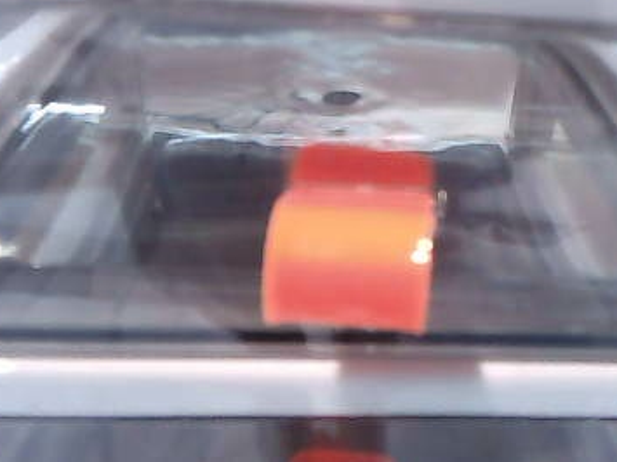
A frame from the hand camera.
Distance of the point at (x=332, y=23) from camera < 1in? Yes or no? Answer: No.
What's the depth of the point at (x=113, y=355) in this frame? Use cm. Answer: 9.4cm.
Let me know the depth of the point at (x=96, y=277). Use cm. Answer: 9.3cm.
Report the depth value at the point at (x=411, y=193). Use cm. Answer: 7.9cm.
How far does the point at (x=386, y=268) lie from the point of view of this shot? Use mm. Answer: 72mm.
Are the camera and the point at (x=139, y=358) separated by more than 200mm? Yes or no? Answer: No.
